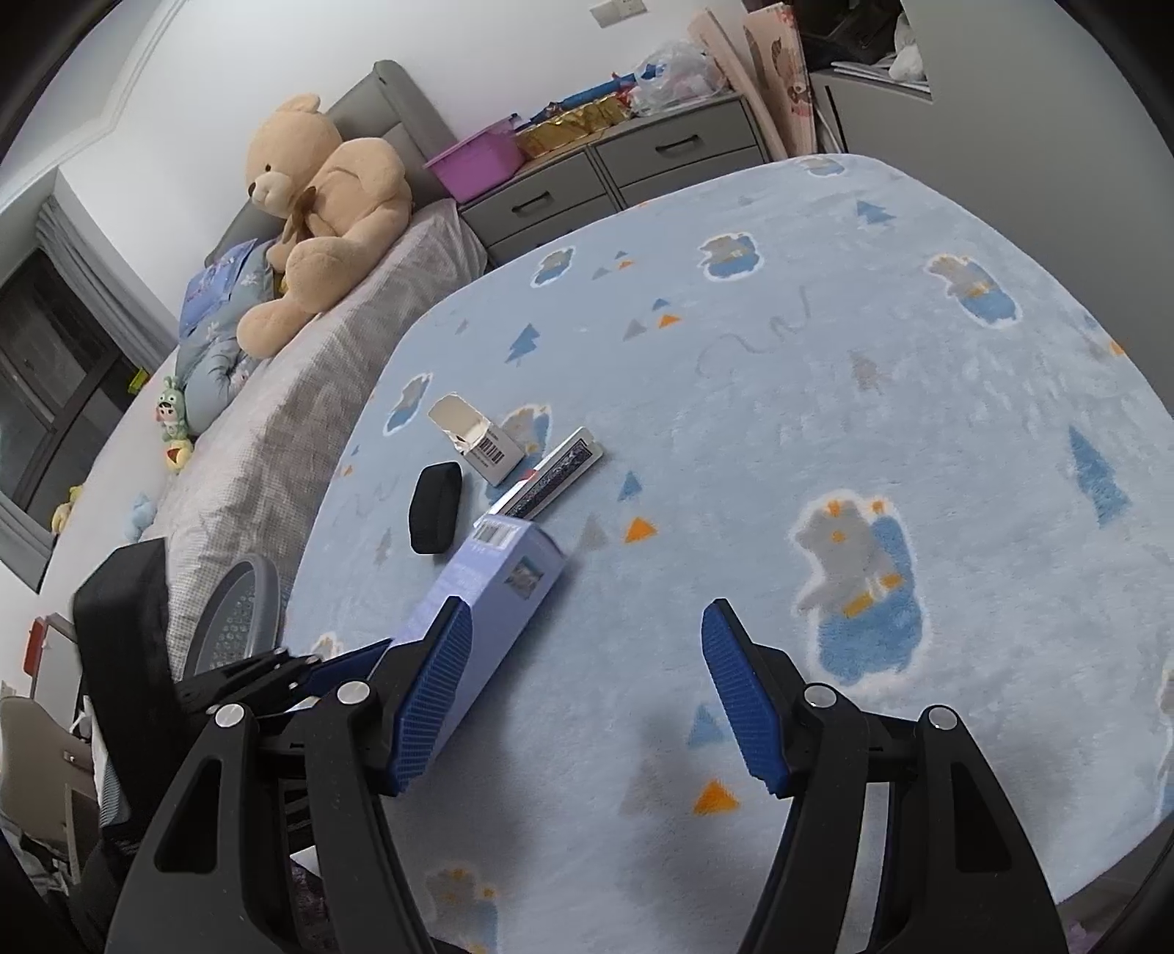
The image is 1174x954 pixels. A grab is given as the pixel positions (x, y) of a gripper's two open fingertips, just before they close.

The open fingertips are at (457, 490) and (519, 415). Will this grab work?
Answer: Yes

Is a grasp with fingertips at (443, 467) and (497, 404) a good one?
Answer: Yes

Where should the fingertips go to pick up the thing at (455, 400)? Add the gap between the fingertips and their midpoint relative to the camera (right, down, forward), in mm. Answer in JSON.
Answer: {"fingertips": [[457, 467], [503, 419]], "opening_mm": 48, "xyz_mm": [-76, -34, 312]}

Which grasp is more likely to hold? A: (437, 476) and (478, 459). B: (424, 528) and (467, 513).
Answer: B

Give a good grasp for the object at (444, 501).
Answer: [[408, 542], [485, 506]]

